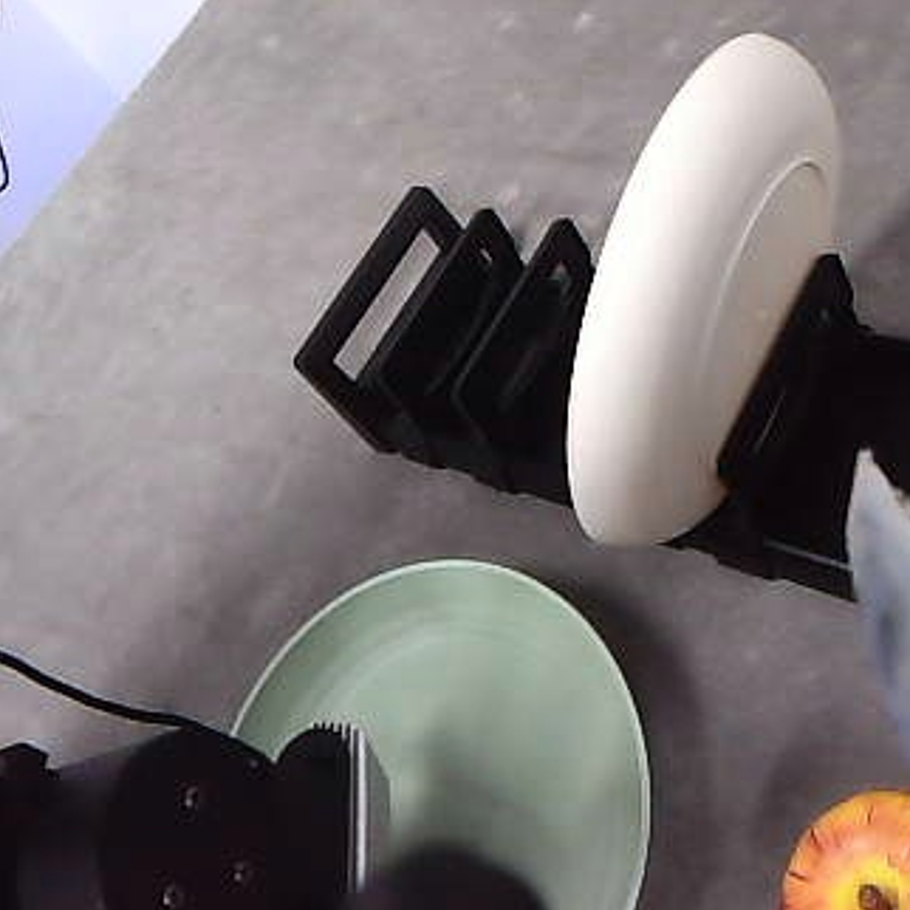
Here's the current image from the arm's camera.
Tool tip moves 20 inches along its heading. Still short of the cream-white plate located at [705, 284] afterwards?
No.
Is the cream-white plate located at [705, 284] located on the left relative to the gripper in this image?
No.
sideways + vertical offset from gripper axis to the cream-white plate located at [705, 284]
3.5 inches right and 3.0 inches down.
